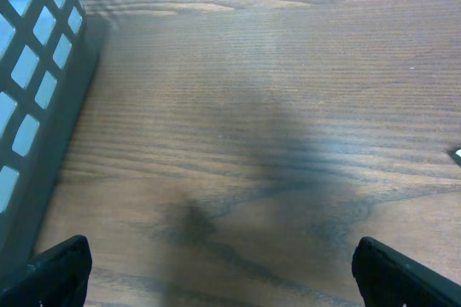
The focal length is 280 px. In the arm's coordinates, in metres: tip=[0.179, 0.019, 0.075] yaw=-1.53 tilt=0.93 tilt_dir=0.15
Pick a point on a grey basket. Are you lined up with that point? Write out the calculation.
Grey basket: pixel (21, 52)
Going straight down, the gripper lands at: (235, 269)
Error right in the image ≈ -0.119 m
Error up in the image ≈ 0.113 m
Image right, in the arm's axes = (cos(yaw), sin(yaw)) = (cos(-1.53), sin(-1.53)) = (0.041, -0.999)
Image up, in the arm's axes = (-sin(yaw), cos(yaw)) = (0.999, 0.041)
Move = error right × image right + error up × image up = -0.119 × (0.041, -0.999) + 0.113 × (0.999, 0.041) = (0.108, 0.124) m
Target = tip + move = (0.179, 0.019) + (0.108, 0.124) = (0.287, 0.143) m
Length of the move = √(0.108² + 0.124²) = 0.164 m
Lined up (within 0.02 m)? 0.164 ≥ 0.02, so no
